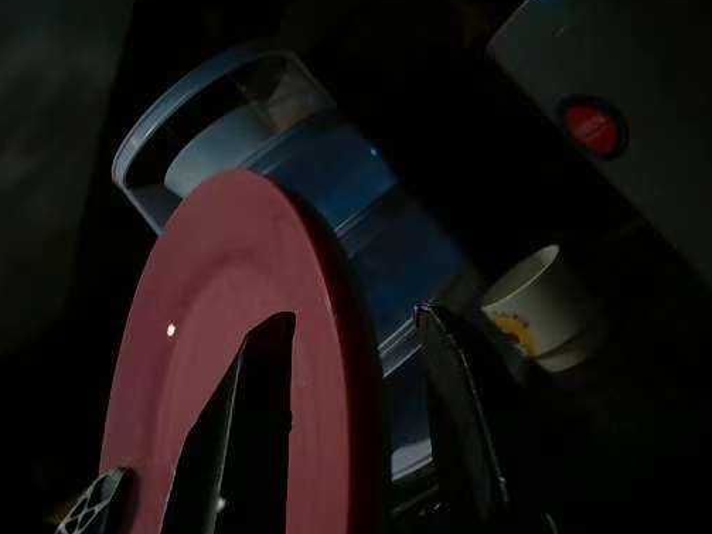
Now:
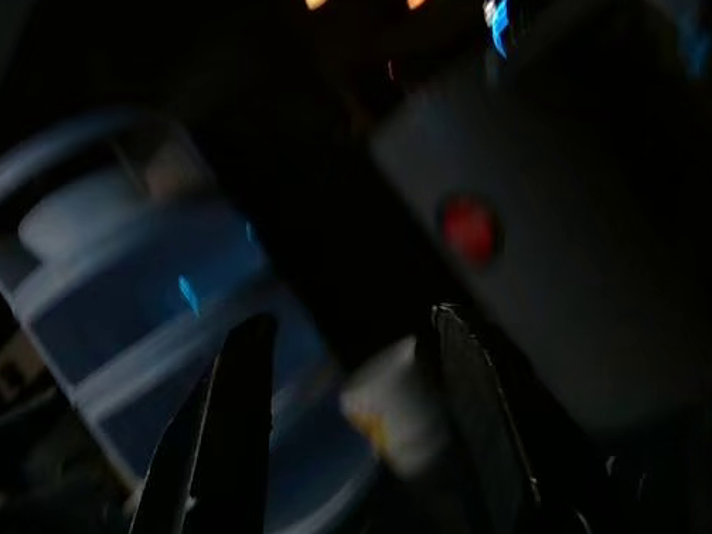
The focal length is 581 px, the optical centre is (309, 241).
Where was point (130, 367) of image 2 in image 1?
hidden
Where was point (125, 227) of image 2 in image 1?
[256, 162]
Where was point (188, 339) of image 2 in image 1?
hidden
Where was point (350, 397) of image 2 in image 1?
[491, 309]
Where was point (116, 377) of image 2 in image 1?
hidden
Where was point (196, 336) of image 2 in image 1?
hidden
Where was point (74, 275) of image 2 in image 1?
hidden
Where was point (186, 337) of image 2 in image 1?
hidden
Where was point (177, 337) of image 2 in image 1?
hidden
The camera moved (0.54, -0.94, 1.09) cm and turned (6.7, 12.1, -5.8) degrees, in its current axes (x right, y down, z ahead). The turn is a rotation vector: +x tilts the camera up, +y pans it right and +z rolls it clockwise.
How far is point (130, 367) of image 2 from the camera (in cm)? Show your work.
In image 1: hidden, so can't triangulate
Estimated depth ≈ 52.0 cm
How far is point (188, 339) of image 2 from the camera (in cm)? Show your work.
In image 1: hidden, so can't triangulate
Estimated depth ≈ 53.1 cm
